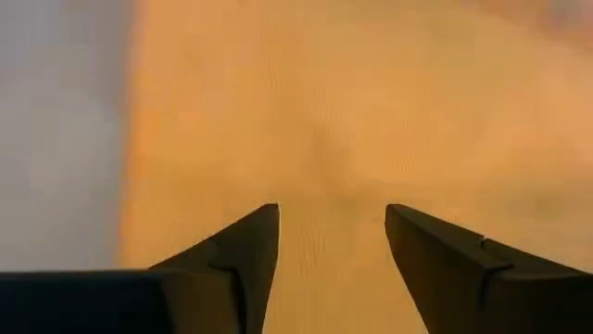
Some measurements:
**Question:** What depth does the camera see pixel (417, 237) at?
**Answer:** Looks like 7.9 centimeters.

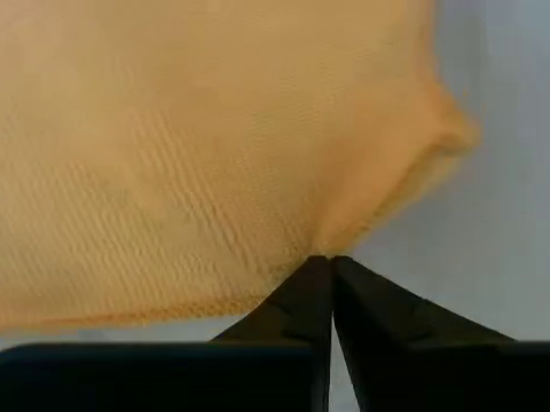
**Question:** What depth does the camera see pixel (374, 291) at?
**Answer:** Looks like 7.7 centimeters.

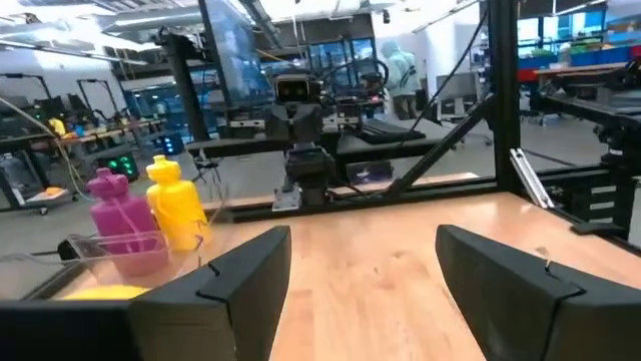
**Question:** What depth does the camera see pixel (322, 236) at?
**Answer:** Looks like 63.3 centimeters.

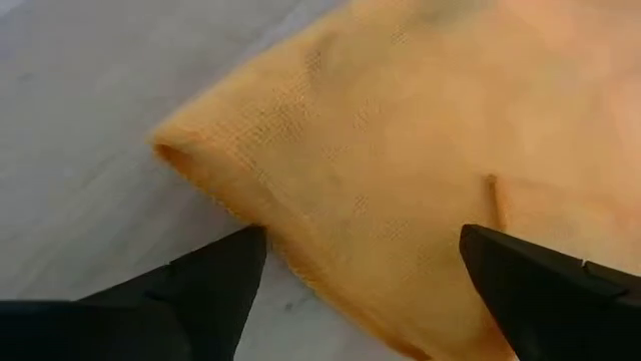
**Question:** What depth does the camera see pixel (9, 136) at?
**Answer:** Looks like 8.9 centimeters.

